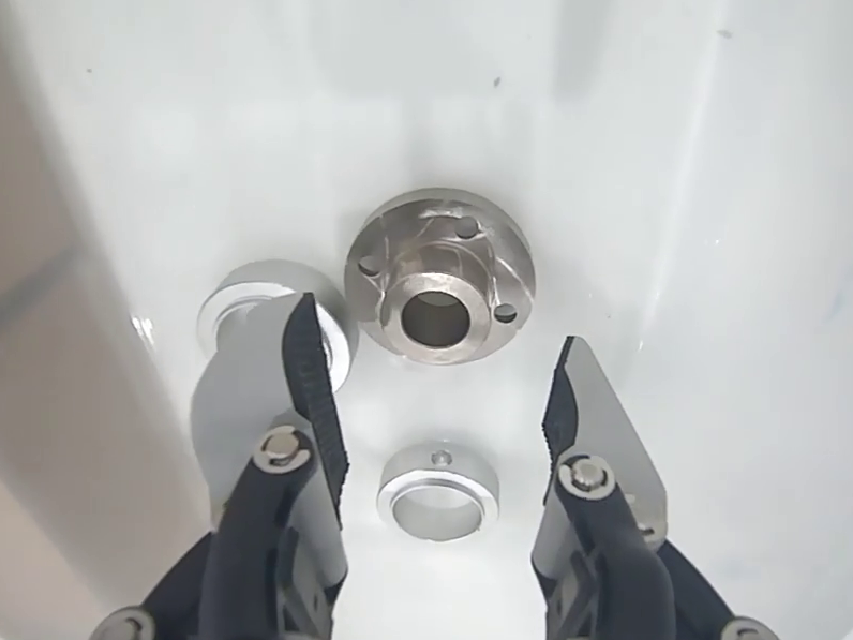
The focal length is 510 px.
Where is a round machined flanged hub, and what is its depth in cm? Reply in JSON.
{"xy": [440, 274], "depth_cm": 12.9}
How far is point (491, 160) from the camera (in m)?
0.136
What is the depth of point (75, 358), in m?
0.158
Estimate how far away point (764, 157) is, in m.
0.129
